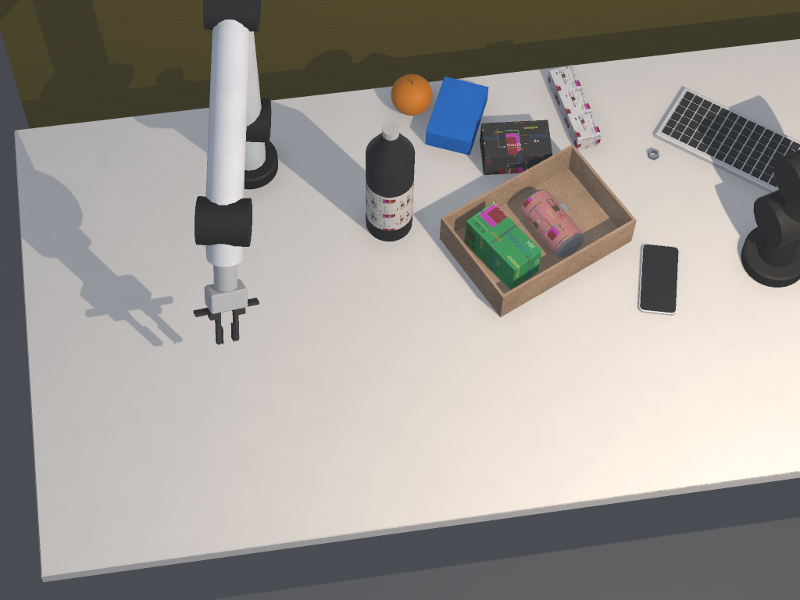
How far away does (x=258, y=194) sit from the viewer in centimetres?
340.8

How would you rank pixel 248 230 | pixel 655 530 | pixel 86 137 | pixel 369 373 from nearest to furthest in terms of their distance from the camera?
pixel 248 230 → pixel 369 373 → pixel 86 137 → pixel 655 530

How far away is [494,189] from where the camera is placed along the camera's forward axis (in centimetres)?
333.4

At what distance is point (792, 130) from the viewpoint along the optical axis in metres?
3.498

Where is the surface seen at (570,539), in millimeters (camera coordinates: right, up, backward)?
(383, -537, -4027)

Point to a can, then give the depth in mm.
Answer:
[551,223], 3310 mm

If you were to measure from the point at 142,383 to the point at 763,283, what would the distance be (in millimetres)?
1154

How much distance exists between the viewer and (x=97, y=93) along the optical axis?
148.32 inches

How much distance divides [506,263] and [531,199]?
0.153 m

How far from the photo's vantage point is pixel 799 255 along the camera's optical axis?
3.321m

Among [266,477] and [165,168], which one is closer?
[266,477]

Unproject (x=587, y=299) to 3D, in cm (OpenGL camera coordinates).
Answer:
(34.5, 0.1, -331.0)

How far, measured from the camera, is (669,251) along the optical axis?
3353mm

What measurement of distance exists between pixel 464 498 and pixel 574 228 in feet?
1.818

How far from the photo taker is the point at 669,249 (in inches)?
132.07

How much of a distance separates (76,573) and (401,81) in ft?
3.674

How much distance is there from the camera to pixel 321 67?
3808mm
